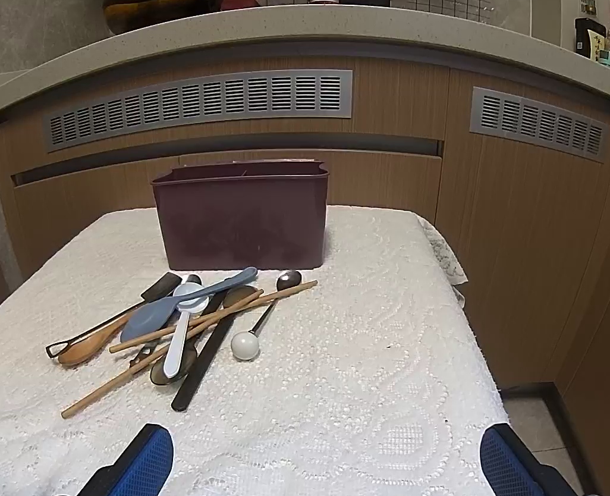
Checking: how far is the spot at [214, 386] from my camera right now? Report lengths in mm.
240mm
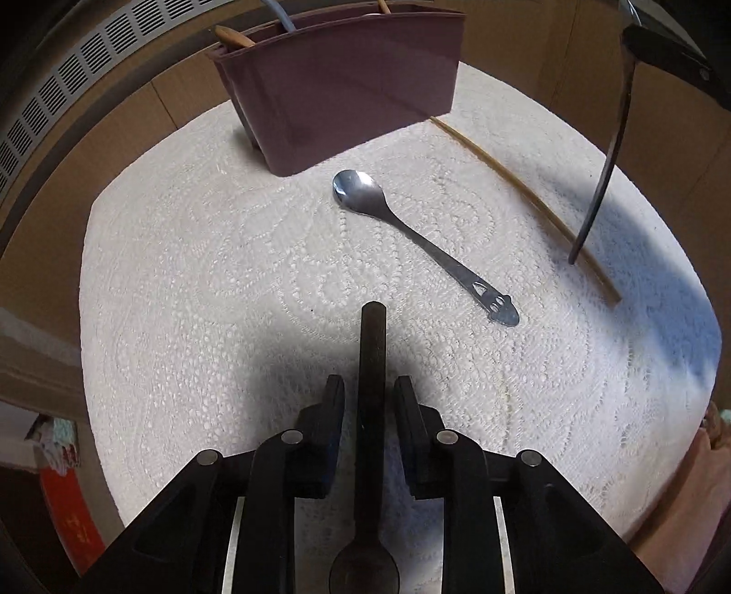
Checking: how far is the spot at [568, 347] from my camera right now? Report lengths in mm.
124mm
